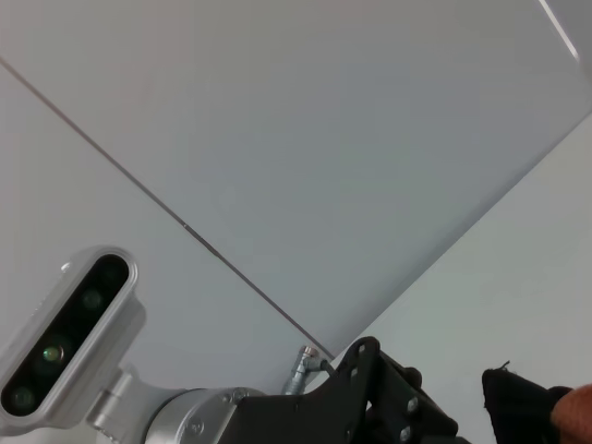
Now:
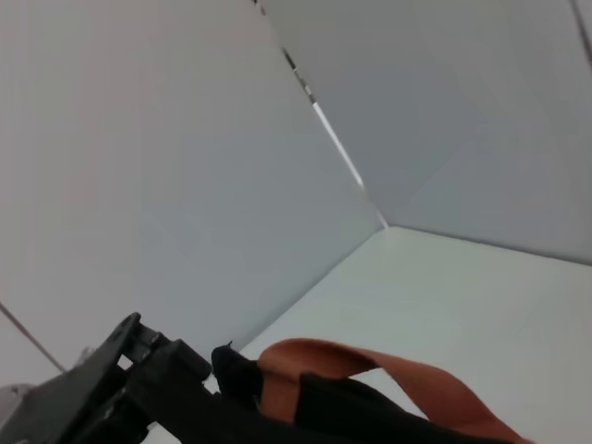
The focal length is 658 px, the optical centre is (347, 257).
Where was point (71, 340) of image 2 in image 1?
[264, 264]
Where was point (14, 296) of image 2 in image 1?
[205, 222]
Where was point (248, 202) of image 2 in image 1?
[437, 96]
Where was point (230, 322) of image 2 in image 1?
[423, 234]
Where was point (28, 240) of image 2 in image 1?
[212, 163]
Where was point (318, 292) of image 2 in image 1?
[523, 195]
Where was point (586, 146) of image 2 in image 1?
out of view
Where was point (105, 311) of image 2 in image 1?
[294, 231]
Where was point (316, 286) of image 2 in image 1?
[519, 186]
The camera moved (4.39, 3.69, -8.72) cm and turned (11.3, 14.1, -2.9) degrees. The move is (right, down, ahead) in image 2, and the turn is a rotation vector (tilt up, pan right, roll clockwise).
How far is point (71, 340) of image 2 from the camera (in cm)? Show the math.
Match in image 1: (264, 264)
Lens distortion: small
With the camera's turn undone = (264, 264) rotated by (-11.3, -14.1, 2.9) degrees = (82, 392)
Shift in y = 392 - 340 = 52 px
Pixels from centre = 392 - 257 = 135 px
Depth = (focal length × move down - pixels from centre × move ahead) / shift = (658 × 3.69 - 135 × (-8.72)) / 52 = (2428.02 - (-1177.2)) / 52 = 3605.22 / 52 = 69.3 cm
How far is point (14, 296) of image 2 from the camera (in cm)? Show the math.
Match in image 1: (205, 222)
Lens distortion: small
With the camera's turn undone = (205, 222) rotated by (-11.3, -14.1, 2.9) degrees = (18, 344)
Shift in y = 344 - 296 = 48 px
Pixels from centre = 344 - 257 = 87 px
Depth = (focal length × move down - pixels from centre × move ahead) / shift = (658 × 3.69 - 87 × (-8.72)) / 48 = (2428.02 - (-758.64)) / 48 = 3186.66 / 48 = 66.4 cm
